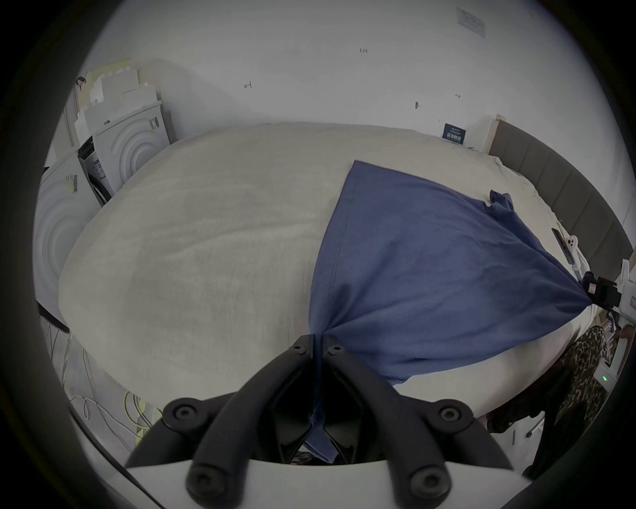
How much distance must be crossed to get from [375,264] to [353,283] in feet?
0.13

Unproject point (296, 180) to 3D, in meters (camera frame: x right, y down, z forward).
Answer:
(-0.045, -0.155, 0.370)

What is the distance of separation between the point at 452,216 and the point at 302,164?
0.35m

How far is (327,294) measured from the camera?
0.20 meters

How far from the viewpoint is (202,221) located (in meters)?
0.29

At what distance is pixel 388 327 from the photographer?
0.553 ft

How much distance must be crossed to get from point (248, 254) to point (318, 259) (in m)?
0.10

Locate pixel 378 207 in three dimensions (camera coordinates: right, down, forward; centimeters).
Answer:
(10.0, -7.8, 29.5)

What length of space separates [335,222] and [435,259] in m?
0.16

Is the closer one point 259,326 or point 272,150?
point 259,326

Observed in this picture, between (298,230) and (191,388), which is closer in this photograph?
(191,388)

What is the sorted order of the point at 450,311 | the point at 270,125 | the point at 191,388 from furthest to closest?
the point at 270,125 → the point at 450,311 → the point at 191,388

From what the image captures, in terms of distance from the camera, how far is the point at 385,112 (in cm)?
83.9

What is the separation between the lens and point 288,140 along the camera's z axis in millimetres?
574

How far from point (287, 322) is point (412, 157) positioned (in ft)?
1.96

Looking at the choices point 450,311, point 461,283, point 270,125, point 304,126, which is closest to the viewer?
point 450,311

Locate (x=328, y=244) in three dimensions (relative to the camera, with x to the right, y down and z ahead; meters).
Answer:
(0.013, -0.014, 0.246)

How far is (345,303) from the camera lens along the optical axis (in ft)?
0.62

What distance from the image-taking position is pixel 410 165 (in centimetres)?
45.5

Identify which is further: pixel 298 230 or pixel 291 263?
pixel 298 230

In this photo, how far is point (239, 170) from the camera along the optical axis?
1.359 ft

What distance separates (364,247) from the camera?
0.24 meters

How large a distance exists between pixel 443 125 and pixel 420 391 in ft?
4.48
